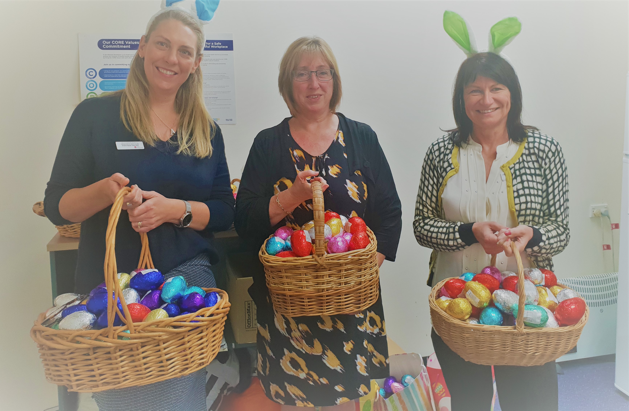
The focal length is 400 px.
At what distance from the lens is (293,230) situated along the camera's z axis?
1451 millimetres

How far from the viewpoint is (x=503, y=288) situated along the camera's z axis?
1476 millimetres

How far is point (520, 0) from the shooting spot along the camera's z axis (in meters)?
1.74

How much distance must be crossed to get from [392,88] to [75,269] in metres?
1.38

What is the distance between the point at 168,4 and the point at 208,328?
1.07 m

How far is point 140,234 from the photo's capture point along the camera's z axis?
1312 millimetres

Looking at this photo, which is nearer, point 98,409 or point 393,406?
point 98,409

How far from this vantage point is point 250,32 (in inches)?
59.4

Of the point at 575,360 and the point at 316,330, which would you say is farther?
the point at 575,360

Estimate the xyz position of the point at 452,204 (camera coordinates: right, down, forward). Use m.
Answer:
(0.56, 0.00, 1.63)

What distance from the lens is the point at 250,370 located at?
5.16 ft

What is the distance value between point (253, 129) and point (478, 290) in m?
0.99

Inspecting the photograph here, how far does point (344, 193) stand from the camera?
4.85 ft

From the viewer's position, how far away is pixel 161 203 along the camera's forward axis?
50.9 inches

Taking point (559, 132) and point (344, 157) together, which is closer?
point (344, 157)

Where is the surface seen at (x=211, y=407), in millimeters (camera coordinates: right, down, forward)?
(-393, 769, 1533)

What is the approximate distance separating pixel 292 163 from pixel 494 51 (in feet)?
3.06

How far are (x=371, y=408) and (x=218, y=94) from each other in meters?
1.37

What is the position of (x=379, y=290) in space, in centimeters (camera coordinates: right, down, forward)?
(27, 35, 164)

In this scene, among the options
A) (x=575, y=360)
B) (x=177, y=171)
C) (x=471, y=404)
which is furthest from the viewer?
(x=575, y=360)

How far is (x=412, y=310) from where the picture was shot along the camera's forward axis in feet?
5.65

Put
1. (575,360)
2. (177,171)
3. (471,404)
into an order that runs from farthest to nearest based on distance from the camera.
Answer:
(575,360) → (471,404) → (177,171)

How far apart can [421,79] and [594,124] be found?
0.82 meters
